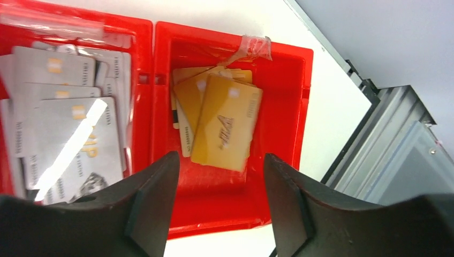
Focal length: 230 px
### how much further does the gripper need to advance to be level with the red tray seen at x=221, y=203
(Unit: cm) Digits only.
1.5

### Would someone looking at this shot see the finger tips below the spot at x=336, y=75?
yes

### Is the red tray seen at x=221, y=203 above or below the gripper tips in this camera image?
below

